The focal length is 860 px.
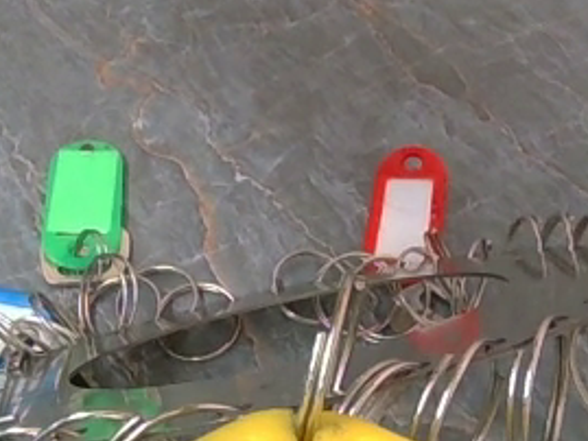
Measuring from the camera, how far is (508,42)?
315 millimetres

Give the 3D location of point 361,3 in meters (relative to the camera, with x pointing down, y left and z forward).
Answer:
(-0.084, -0.026, 0.324)

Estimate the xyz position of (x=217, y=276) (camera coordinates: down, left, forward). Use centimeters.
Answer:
(1.5, 2.1, 24.5)

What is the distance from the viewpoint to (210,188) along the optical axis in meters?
0.264

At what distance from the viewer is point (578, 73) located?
1.006ft

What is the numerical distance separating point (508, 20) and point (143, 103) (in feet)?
0.470

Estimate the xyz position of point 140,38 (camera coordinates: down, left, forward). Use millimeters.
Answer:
(-66, 55, 304)

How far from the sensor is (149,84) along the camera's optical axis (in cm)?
29.0

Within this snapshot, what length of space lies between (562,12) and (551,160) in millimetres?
82

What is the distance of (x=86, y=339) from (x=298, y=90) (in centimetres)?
11.8

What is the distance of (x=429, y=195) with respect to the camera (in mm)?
259

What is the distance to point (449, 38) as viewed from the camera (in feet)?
1.029

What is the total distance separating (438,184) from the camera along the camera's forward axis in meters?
0.265

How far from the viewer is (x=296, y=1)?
32.2cm

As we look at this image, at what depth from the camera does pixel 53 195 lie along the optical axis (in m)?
0.249
